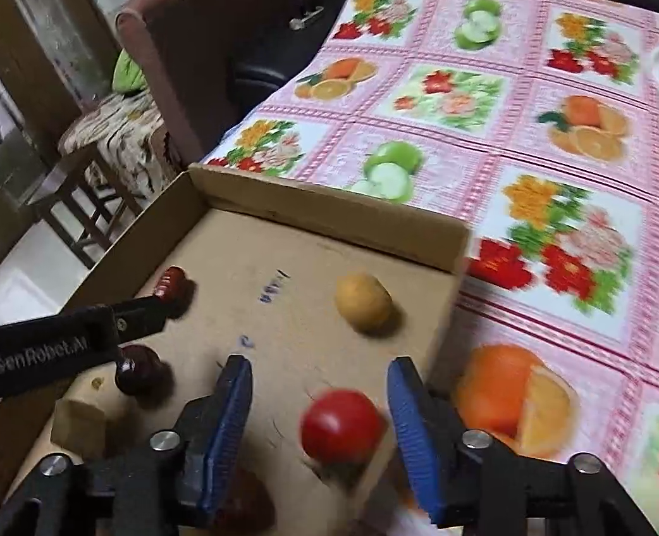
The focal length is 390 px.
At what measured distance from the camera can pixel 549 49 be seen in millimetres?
287

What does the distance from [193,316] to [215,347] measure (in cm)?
3.0

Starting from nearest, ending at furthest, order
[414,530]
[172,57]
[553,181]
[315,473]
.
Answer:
[414,530] → [315,473] → [553,181] → [172,57]

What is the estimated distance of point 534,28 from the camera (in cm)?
29.7

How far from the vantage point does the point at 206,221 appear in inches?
10.92

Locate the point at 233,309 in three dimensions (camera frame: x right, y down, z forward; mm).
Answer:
(-55, 24, 219)

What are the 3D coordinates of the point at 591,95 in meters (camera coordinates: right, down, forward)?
(0.229, -0.149, 0.258)

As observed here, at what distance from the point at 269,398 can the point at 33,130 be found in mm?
3107

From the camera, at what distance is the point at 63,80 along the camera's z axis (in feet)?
7.26

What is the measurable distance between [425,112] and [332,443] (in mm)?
260

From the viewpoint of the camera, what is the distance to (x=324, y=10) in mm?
1319

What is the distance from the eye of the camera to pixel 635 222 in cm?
18.3

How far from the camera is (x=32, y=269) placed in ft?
6.25

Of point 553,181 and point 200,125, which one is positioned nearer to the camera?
point 553,181

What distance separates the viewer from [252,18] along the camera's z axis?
1.19 meters

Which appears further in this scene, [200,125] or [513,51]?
[200,125]

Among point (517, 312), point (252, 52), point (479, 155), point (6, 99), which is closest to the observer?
point (517, 312)

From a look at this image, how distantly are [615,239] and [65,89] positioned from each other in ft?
10.73

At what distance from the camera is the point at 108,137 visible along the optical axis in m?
1.61

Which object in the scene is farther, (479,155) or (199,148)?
(199,148)

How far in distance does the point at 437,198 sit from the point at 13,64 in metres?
3.09

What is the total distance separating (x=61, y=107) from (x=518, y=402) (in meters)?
3.25

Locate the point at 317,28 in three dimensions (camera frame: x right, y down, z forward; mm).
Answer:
(-38, -898, 1263)
